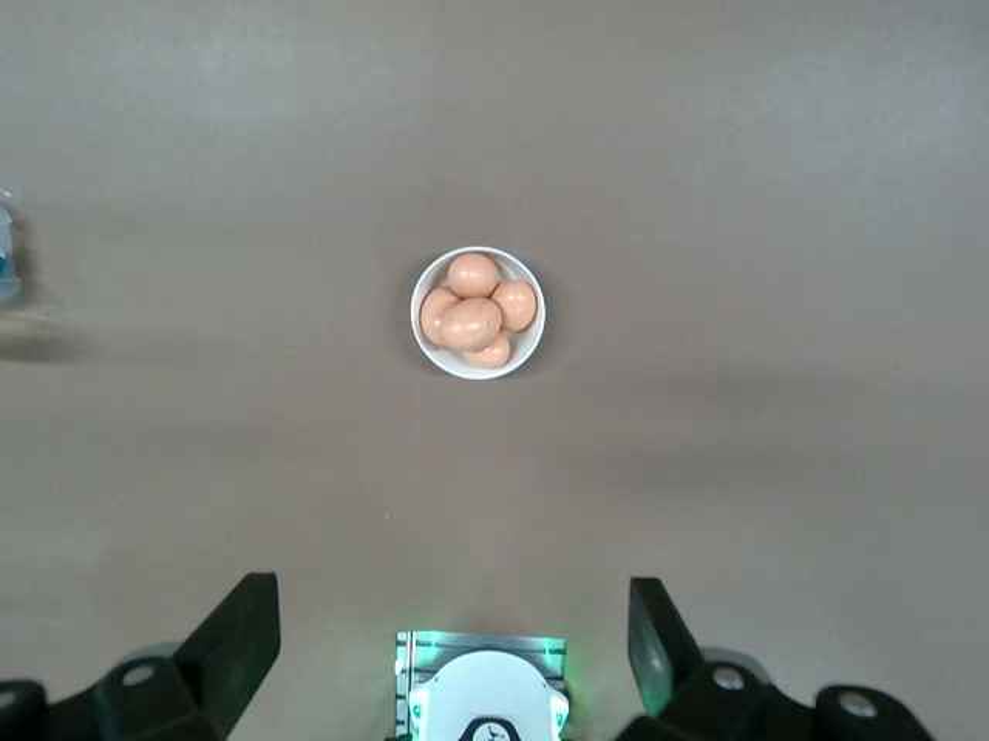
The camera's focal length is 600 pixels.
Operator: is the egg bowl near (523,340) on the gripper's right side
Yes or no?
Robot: yes
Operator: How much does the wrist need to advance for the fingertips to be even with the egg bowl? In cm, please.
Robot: 39.4
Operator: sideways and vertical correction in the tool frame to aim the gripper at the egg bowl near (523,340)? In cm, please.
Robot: 3.7 right and 4.4 up
